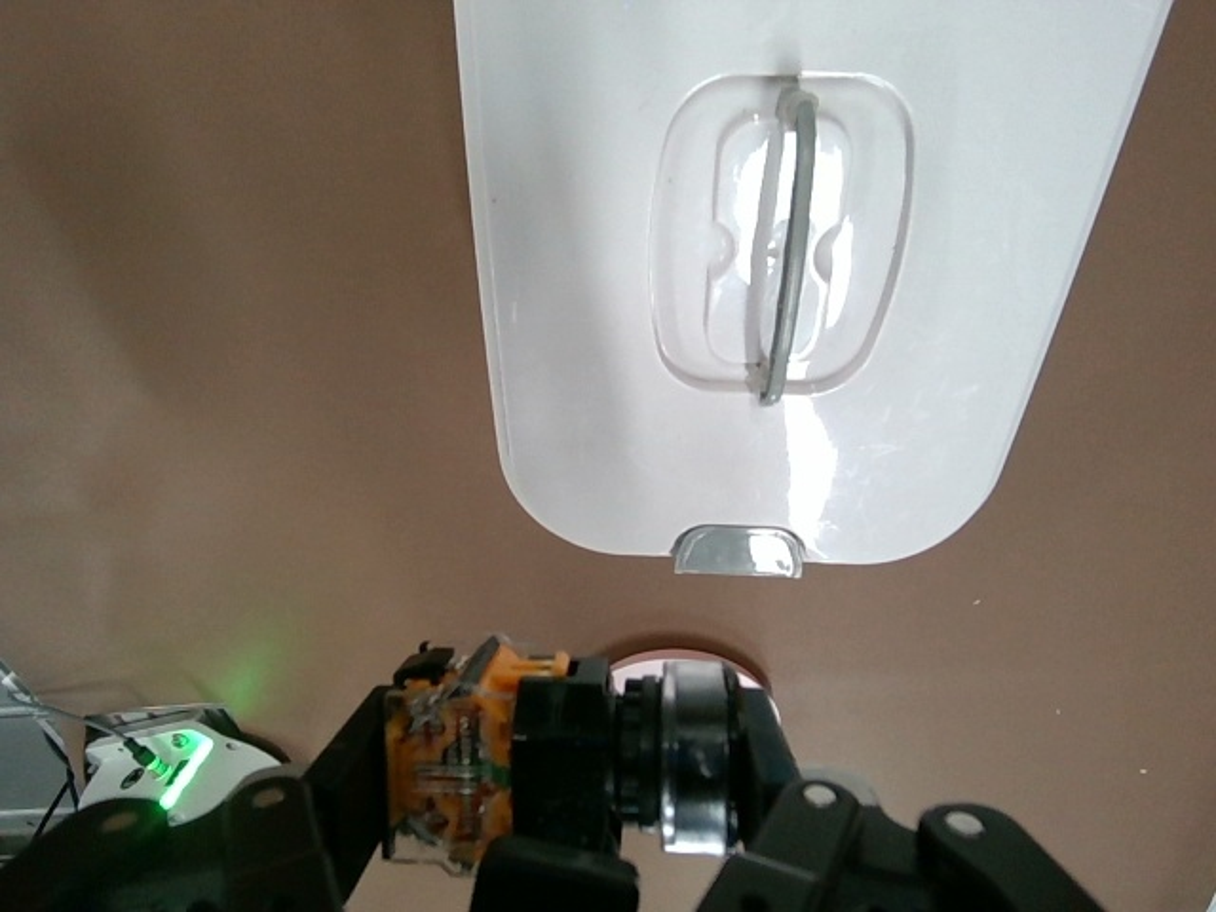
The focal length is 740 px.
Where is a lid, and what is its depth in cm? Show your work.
Pixel: (783, 228)
Opposite edges: (481, 287), (1066, 287)
Apparent size = 1066 − 481 = 585 px
Actual size ≈ 23.5 cm
Depth = focal length × actual size / apparent size = 740 × 23.5 / 585 = 29.7 cm
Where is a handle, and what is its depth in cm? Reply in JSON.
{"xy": [800, 103], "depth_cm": 25.3}
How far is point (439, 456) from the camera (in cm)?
53.4
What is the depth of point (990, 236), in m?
0.281
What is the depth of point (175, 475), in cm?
55.9
